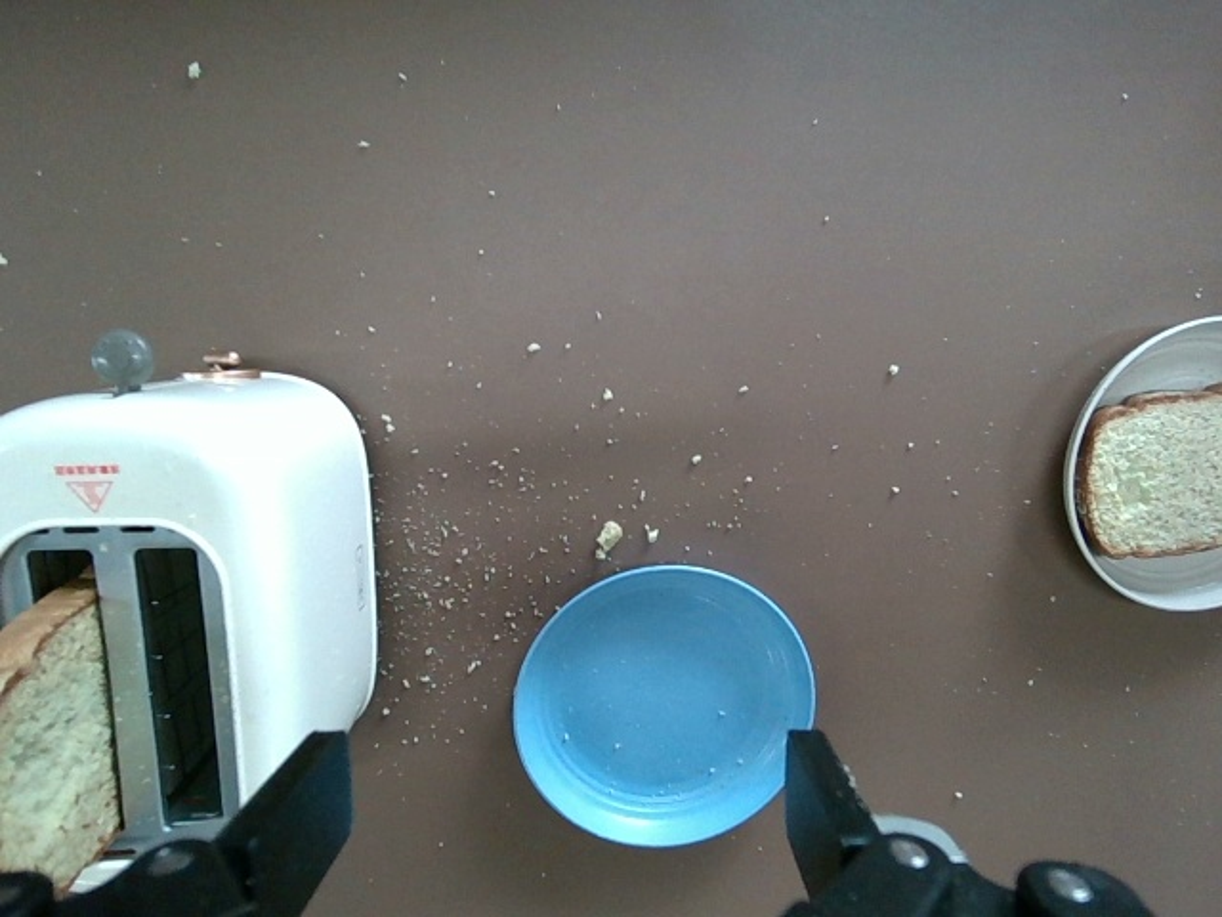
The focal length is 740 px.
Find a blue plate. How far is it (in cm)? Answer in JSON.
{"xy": [663, 696], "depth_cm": 49.7}
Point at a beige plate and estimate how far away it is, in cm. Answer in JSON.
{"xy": [1167, 579], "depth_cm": 50.3}
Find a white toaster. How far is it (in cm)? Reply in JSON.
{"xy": [191, 514], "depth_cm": 29.6}
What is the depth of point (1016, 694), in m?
0.527
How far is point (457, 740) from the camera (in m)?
0.496
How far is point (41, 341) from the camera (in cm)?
42.9
